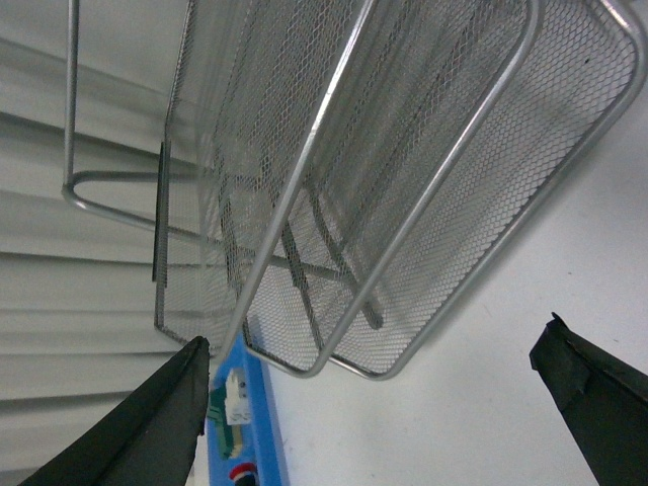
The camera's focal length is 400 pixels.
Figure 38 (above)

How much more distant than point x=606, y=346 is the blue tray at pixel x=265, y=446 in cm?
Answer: 31.8
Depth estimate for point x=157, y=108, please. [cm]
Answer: 44.3
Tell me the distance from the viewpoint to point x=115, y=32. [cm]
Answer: 38.4
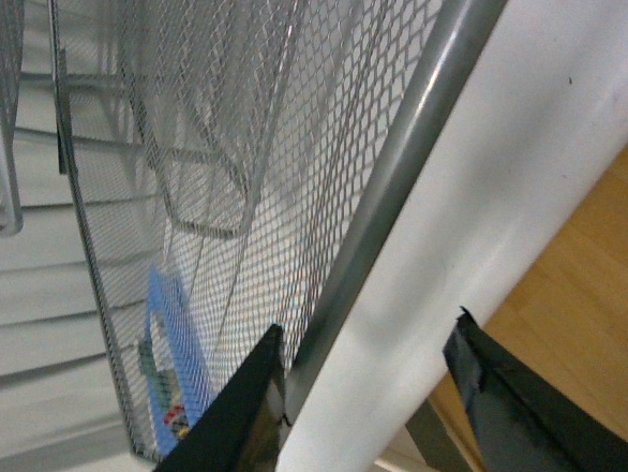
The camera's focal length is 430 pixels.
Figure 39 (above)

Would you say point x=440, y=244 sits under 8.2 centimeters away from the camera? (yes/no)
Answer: no
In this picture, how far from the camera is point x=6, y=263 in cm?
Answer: 54.6
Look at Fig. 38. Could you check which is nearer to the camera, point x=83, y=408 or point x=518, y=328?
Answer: point x=518, y=328
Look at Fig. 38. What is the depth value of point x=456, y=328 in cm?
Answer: 28.5
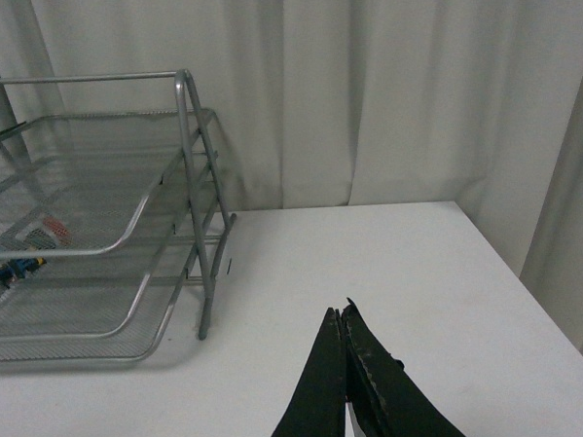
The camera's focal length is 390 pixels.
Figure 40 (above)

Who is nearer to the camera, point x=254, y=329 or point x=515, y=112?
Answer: point x=254, y=329
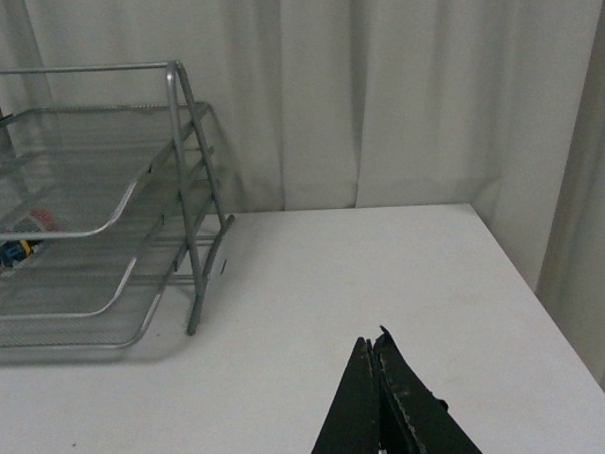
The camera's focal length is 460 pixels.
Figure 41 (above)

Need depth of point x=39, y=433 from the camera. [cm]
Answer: 39.7
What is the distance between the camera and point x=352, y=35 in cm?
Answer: 63.3
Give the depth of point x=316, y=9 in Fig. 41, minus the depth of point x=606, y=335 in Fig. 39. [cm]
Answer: -18.6
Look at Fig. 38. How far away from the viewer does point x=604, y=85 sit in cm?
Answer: 17.3
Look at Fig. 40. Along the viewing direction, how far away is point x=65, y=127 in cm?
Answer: 55.9
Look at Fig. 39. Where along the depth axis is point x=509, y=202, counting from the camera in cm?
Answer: 15.0
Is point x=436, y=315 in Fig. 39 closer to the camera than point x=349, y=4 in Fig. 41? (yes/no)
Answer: yes
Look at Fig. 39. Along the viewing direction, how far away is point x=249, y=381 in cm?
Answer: 7.9
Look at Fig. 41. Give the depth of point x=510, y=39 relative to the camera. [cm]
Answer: 62.8
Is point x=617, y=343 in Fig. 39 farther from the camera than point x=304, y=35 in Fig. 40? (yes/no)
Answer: yes
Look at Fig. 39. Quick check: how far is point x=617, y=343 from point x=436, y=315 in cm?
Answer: 78.9
